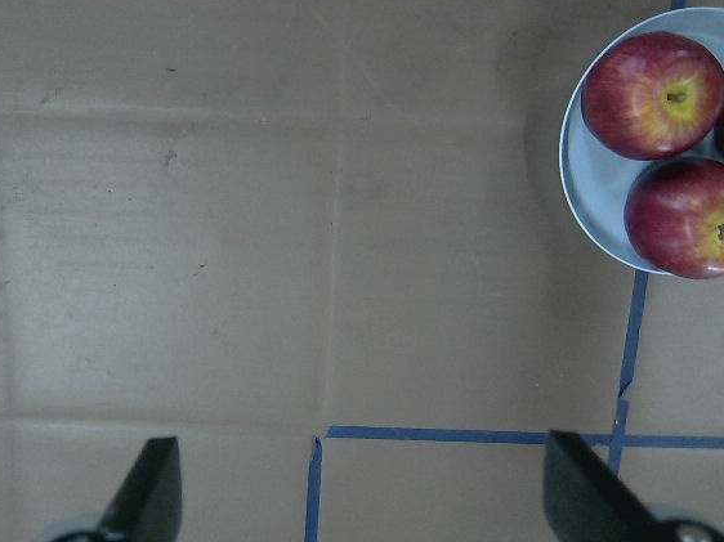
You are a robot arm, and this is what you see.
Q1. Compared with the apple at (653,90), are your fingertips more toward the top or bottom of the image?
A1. The fingertips are closer to the bottom edge than the apple at (653,90).

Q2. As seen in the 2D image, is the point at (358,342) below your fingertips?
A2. No.

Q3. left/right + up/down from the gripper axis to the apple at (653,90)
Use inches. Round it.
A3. Shift 7 in to the right and 5 in up.

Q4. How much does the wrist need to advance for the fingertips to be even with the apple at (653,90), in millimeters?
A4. About 211 mm.

